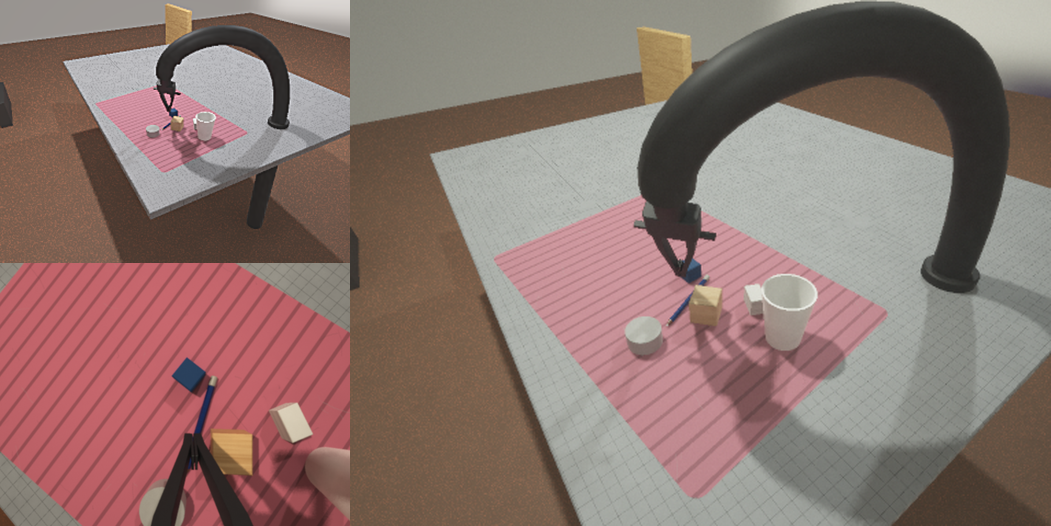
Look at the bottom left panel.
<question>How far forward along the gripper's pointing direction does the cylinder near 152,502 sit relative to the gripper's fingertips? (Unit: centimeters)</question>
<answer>0.9 centimeters</answer>
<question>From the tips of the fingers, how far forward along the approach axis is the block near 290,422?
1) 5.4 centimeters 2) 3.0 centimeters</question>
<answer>2</answer>
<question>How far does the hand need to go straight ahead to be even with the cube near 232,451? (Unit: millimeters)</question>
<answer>12 millimeters</answer>
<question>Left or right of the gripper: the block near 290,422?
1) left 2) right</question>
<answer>2</answer>
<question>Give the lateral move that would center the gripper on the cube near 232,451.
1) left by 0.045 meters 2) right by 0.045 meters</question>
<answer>2</answer>
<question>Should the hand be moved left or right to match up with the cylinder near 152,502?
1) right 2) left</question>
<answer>2</answer>
